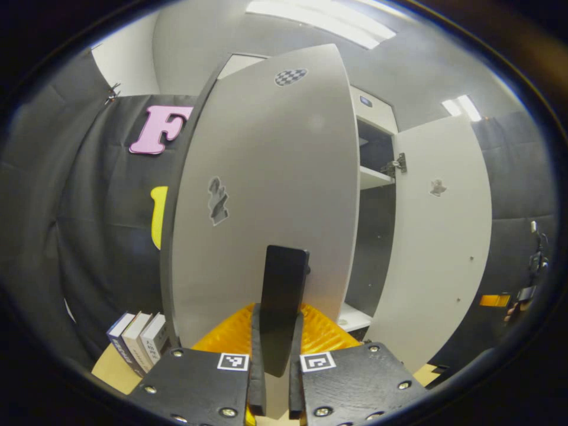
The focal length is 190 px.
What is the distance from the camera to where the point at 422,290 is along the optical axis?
29.3cm

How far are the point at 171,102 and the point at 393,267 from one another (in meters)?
1.276

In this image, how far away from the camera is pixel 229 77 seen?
0.761 feet

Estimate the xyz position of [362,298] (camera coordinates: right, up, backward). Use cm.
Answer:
(23.7, -28.3, -47.1)

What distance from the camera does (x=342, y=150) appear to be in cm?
14.9

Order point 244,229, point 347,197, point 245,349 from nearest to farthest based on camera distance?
point 245,349, point 347,197, point 244,229

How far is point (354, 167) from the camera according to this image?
0.145 metres

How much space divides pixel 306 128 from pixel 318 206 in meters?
0.086

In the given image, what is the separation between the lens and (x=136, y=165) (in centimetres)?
62.2

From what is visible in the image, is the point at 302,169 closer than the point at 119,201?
Yes

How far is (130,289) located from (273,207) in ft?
2.682

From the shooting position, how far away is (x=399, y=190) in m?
0.406

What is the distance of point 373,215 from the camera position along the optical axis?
19.76 inches

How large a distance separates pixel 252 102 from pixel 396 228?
42.6 cm

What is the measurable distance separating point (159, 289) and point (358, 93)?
993mm

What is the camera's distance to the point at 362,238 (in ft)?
1.750

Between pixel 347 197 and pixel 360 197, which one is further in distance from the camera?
pixel 360 197

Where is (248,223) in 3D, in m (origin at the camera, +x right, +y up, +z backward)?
(-0.034, -0.012, -0.175)

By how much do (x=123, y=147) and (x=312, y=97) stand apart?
35.89 inches

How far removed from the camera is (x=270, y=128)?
18.0 centimetres

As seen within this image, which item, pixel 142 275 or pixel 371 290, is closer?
pixel 371 290

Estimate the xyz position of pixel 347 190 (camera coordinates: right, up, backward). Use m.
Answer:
(0.051, 0.020, -0.144)

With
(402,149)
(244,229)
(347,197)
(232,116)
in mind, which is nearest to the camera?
(347,197)
